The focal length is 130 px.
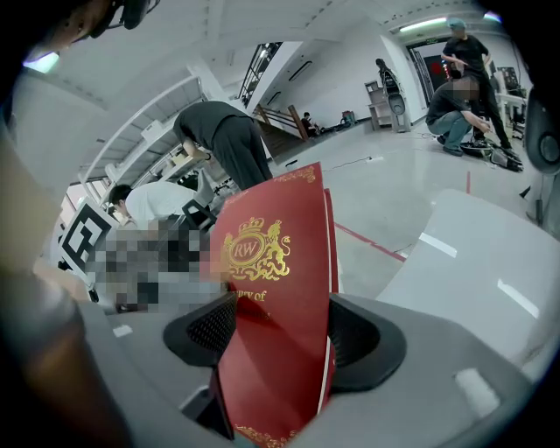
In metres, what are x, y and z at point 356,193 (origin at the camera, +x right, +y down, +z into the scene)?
(0.646, -0.289, 1.002)

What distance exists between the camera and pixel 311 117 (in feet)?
12.74

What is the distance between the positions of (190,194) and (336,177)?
1.47 meters

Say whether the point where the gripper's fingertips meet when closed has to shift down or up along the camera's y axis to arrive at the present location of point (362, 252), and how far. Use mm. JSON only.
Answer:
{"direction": "down", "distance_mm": 74}

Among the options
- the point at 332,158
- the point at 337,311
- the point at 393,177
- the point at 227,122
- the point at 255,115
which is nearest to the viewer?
the point at 337,311

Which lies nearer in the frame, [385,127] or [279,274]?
[279,274]

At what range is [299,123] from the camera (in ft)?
11.22

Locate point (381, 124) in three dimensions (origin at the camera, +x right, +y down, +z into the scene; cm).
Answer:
(261.9, -265.6, 235.6)

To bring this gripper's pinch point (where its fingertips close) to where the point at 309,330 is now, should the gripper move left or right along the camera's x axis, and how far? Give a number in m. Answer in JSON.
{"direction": "right", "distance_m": 0.025}

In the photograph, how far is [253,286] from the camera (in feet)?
0.32

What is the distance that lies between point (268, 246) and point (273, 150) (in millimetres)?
4359

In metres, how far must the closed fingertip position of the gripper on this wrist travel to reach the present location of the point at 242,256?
0.04

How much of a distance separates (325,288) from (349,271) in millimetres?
623

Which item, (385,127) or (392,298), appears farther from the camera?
(385,127)

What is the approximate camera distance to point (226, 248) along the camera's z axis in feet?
0.41

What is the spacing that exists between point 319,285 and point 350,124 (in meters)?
4.44

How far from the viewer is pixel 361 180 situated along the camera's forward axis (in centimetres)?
111.0

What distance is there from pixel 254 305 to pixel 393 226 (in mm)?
857

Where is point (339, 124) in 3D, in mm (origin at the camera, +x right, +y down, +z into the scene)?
(1766, -3086, 3150)

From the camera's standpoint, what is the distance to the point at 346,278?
1.853 ft

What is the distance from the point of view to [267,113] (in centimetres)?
428.7

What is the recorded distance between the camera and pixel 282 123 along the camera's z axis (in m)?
4.09

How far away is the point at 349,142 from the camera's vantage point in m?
2.39

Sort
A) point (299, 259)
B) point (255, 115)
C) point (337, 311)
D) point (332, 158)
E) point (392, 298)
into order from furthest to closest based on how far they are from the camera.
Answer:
point (255, 115) → point (332, 158) → point (392, 298) → point (299, 259) → point (337, 311)

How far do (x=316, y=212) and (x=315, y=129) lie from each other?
5311mm

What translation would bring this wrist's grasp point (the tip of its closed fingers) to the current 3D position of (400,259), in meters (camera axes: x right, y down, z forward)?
(0.569, 0.093, 0.375)
